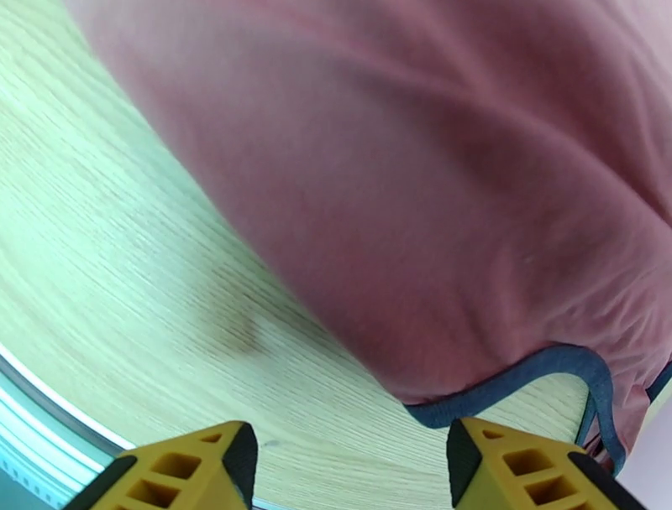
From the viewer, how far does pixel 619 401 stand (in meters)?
0.17

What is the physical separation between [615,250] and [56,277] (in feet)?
0.72

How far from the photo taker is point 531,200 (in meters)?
0.11

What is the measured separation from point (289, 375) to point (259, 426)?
3.0 centimetres

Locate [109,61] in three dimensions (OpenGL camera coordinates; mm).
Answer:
(-68, 58, -69)

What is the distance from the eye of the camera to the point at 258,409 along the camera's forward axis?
12.3 centimetres

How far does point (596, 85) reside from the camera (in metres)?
0.10

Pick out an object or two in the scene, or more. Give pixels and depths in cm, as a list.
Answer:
- navy-trimmed hem (513,381): 13.9 cm

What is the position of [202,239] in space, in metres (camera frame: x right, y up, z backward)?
(-0.041, 0.007, -0.096)

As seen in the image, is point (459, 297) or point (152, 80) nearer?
point (152, 80)

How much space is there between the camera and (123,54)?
0.07 meters

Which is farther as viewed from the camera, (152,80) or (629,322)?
(629,322)

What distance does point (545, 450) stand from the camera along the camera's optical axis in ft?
0.21

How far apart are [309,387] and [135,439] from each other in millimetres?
87

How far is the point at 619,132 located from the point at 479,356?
0.378ft

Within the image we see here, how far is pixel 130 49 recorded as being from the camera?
2.71 inches

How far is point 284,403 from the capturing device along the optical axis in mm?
123

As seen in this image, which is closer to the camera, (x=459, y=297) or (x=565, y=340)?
(x=459, y=297)
